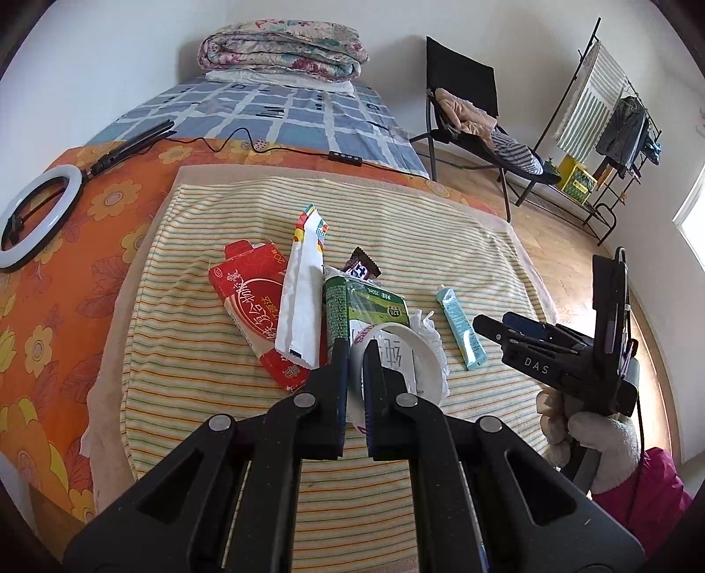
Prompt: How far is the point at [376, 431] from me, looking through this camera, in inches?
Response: approx. 2.7 inches

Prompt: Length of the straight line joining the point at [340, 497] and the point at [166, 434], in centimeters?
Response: approx. 14.7 centimeters

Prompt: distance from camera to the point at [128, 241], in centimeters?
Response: approx. 25.8 centimeters

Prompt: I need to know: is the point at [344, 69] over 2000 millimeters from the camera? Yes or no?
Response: no

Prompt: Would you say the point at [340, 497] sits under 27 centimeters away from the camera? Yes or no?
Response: yes

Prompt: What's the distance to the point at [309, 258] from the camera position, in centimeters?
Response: approx. 26.7 centimeters

